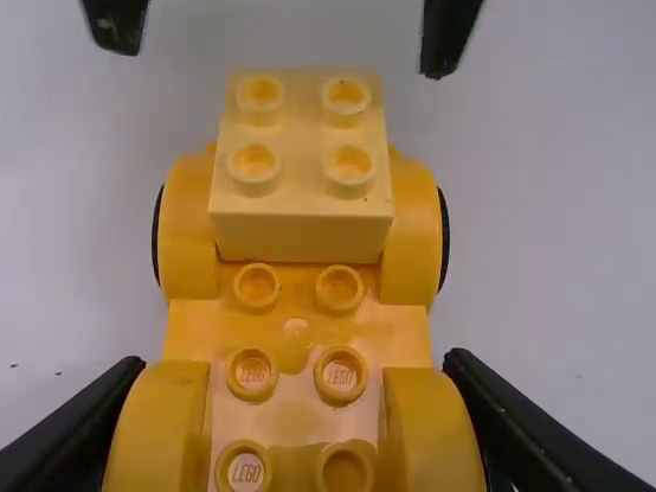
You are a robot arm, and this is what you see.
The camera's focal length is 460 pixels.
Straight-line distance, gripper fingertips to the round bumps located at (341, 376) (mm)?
Close to 14 millimetres.
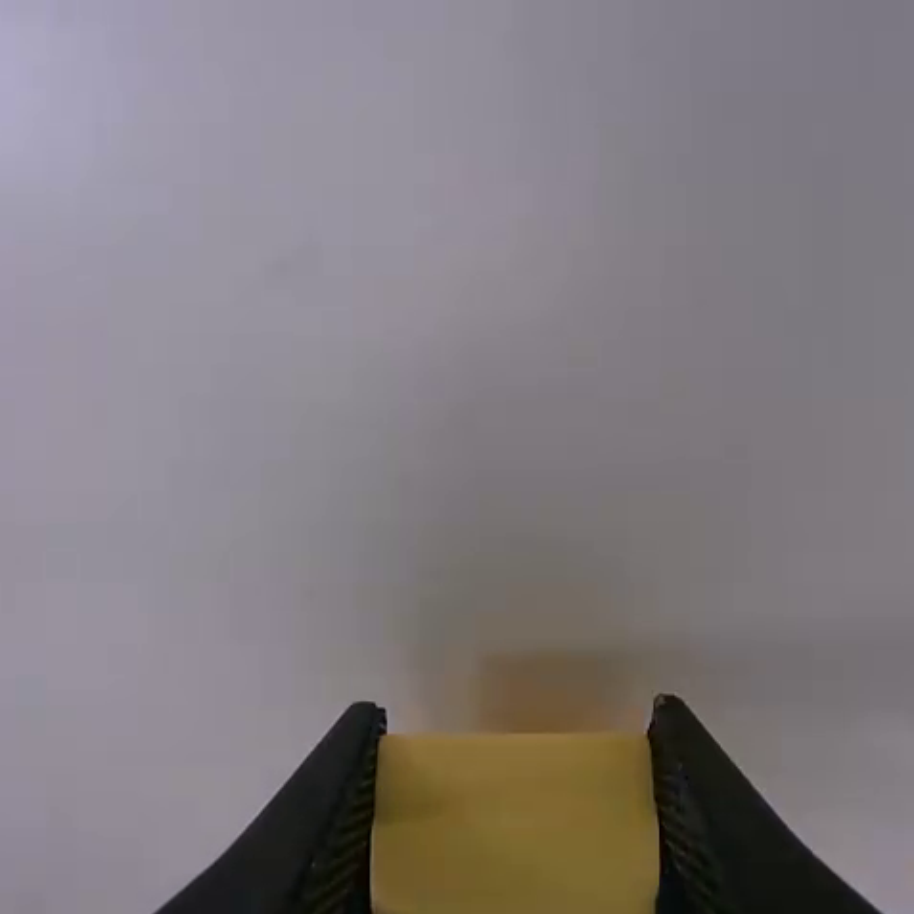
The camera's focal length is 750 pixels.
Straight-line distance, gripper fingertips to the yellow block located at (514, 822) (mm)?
Close to 12 millimetres.
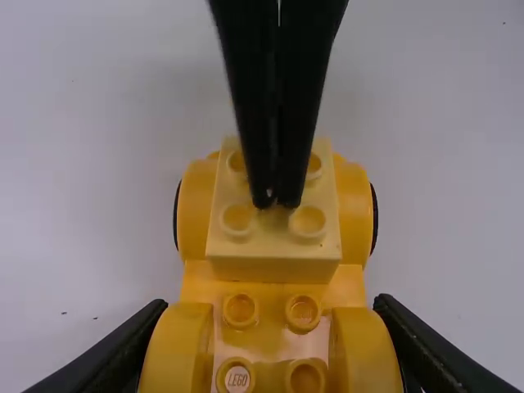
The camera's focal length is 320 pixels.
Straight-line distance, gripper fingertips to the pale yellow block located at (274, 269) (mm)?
Close to 23 millimetres.
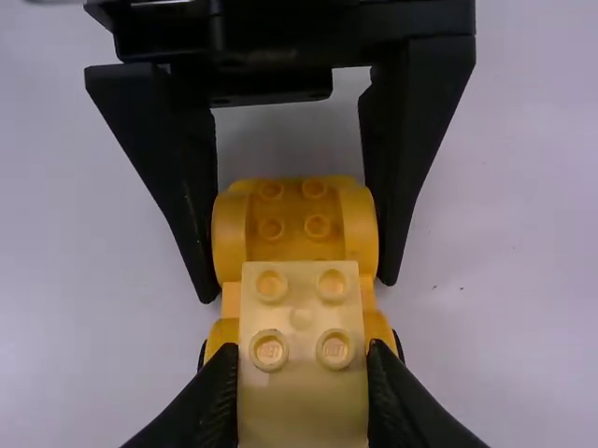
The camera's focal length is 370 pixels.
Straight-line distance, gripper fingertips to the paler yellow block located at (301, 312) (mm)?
Close to 13 millimetres.
